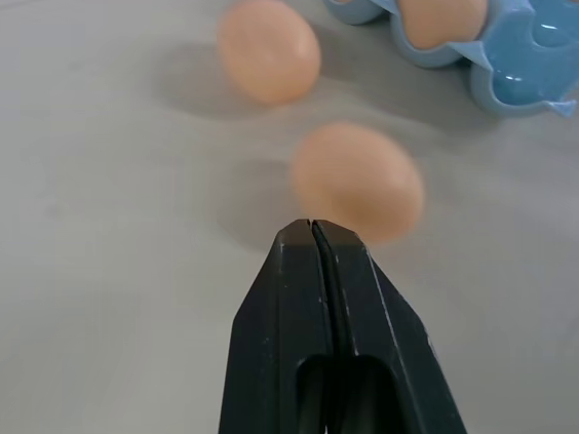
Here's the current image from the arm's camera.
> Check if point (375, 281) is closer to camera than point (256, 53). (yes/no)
Yes.
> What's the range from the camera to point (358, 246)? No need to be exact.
3 inches.
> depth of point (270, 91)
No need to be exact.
7 inches.
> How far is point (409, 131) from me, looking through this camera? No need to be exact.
7 inches.
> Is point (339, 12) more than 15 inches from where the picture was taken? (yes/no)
No.
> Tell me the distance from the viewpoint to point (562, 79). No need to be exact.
7 inches.
